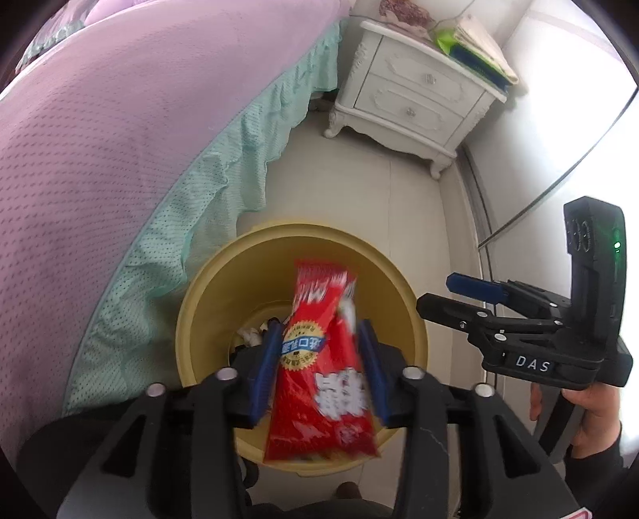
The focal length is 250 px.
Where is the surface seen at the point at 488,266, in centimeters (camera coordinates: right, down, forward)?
(45.6, 0.0, 55.7)

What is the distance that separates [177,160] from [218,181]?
9.2 centimetres

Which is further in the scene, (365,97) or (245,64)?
(365,97)

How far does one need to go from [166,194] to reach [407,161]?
89.0 centimetres

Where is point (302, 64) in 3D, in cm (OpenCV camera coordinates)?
(-3.8, -41.1, 37.1)

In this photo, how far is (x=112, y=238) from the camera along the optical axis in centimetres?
11.8

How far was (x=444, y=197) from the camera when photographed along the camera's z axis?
2.605ft

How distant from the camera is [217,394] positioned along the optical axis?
6.3 centimetres

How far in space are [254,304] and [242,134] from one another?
298mm

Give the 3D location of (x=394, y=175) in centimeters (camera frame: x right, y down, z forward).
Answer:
(25.7, -31.7, 78.7)

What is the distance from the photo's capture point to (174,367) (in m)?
0.27

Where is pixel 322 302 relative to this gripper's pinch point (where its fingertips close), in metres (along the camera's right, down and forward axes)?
(0.001, -0.019, -0.021)

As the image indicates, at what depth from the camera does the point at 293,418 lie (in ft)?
0.25

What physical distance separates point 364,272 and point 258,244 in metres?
0.15

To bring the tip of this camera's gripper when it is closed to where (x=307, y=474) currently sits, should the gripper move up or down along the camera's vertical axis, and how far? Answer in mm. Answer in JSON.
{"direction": "down", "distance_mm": 166}

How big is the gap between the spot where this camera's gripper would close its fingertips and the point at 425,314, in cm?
7.4

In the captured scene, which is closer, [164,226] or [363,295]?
[164,226]

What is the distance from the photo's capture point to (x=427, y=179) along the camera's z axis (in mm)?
836

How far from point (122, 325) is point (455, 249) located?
0.81 meters

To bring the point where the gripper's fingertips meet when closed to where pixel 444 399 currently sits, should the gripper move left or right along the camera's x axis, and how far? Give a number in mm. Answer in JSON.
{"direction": "right", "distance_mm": 37}

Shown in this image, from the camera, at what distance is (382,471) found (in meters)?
0.41

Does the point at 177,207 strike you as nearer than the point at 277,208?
Yes

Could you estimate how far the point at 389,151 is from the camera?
0.84m

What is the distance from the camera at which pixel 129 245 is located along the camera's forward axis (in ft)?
0.46

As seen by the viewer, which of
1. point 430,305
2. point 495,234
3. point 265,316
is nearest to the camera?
point 430,305

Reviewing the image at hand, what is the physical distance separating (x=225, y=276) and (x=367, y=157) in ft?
2.32

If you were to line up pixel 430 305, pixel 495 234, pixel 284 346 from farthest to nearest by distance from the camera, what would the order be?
pixel 495 234 > pixel 430 305 > pixel 284 346
